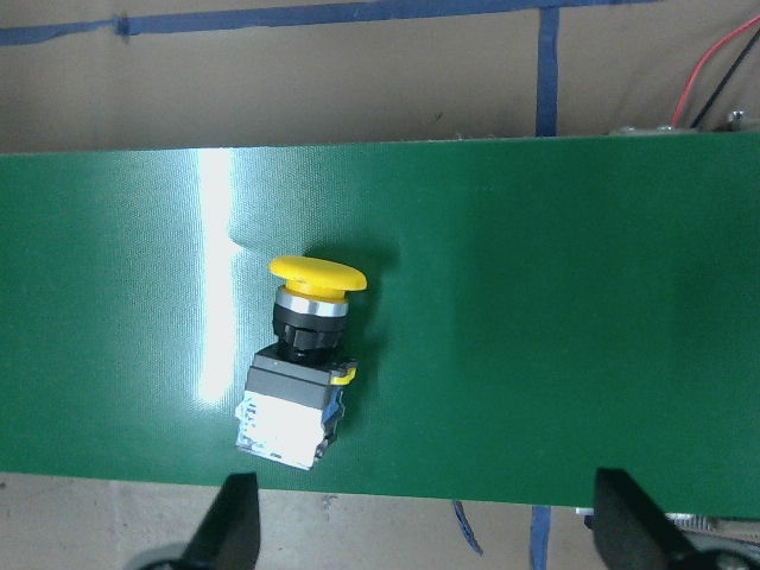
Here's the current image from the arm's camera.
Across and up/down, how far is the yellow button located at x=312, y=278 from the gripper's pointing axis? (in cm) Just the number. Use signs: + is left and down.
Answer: +3.8, -5.4
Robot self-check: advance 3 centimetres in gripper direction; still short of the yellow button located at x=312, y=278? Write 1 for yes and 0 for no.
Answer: 1
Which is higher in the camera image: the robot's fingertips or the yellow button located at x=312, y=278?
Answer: the yellow button located at x=312, y=278
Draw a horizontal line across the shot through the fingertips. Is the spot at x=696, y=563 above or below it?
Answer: below
